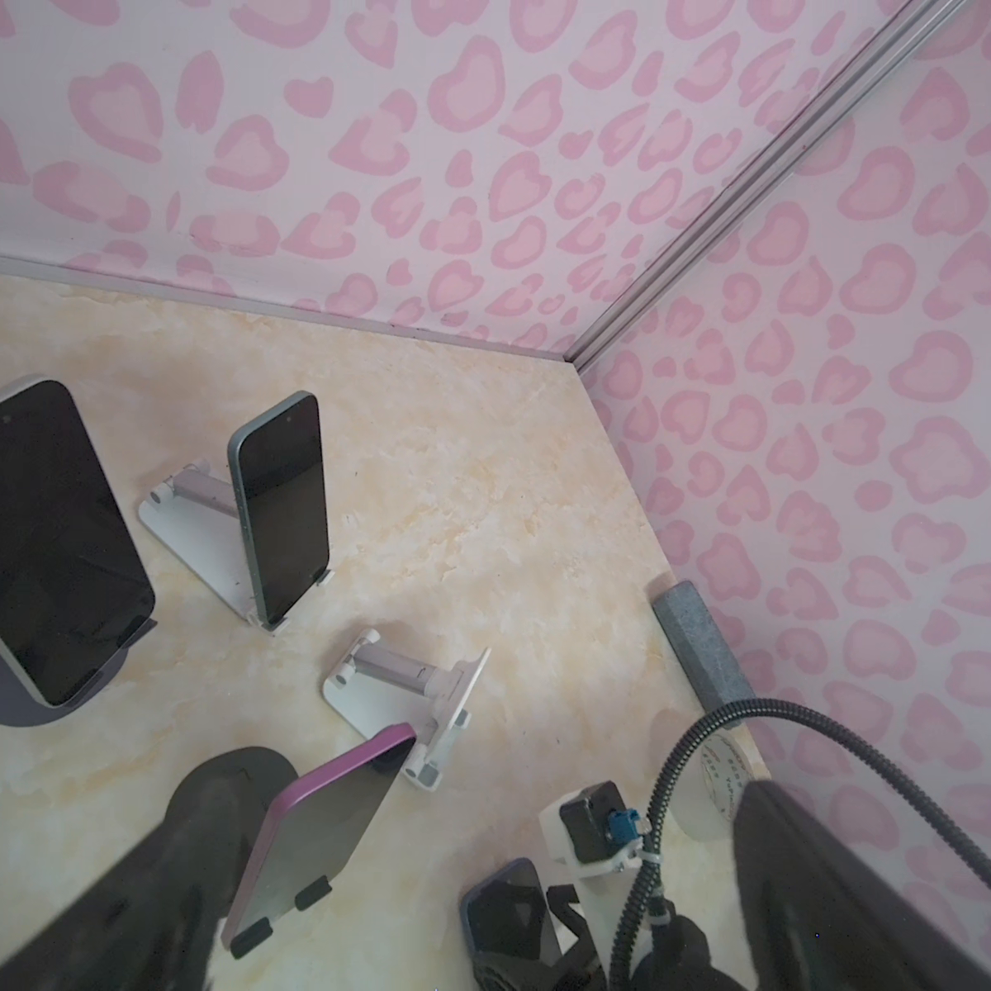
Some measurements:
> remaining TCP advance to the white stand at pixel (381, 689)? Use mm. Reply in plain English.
The forward distance from the fingertips along the approach axis to the white stand at pixel (381, 689) is 254 mm.
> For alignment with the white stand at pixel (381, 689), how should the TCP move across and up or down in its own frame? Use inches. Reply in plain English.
To center the white stand at pixel (381, 689) on the tool axis, the gripper moves 3.2 in left and 9.0 in down.
